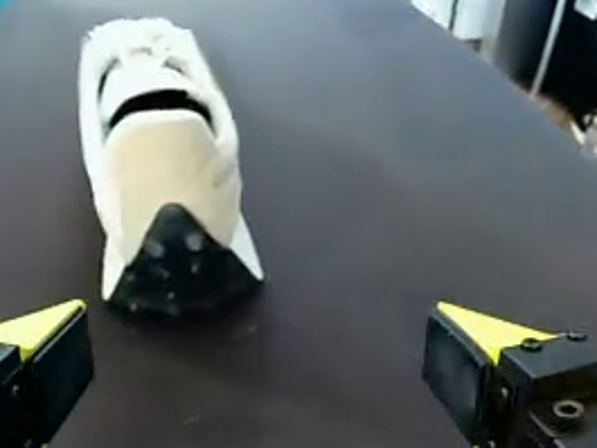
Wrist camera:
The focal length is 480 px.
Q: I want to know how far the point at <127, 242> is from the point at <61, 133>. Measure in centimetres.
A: 21.9
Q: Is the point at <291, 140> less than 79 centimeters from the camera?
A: Yes
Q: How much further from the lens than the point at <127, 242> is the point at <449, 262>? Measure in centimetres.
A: 9.4
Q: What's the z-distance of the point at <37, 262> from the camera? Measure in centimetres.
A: 27.9
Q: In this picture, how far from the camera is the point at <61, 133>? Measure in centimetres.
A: 37.6
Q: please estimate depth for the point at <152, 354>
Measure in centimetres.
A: 24.8
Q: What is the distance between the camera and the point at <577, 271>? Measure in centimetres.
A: 30.7
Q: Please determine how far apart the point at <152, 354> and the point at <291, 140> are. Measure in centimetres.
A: 21.8
